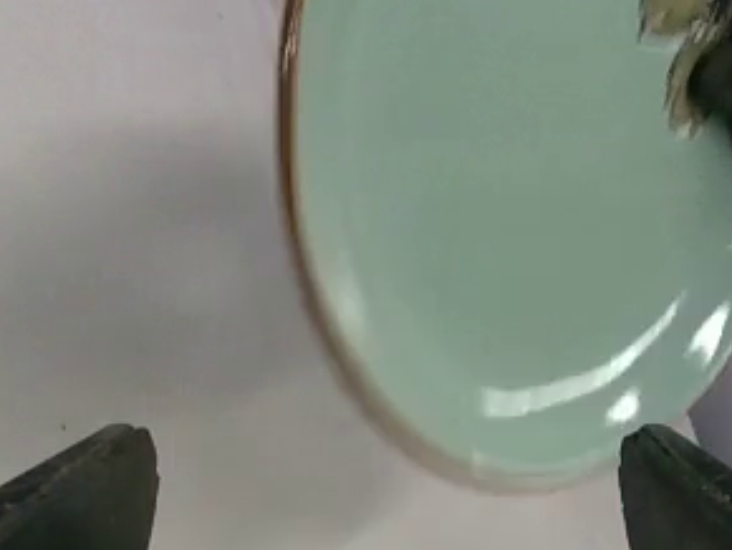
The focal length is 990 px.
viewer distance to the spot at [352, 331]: 20.4 cm
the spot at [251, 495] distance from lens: 36.7 cm
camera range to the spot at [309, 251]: 19.3 cm
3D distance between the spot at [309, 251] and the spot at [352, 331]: 2.1 cm
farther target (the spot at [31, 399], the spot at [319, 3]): the spot at [31, 399]
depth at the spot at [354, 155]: 19.8 cm
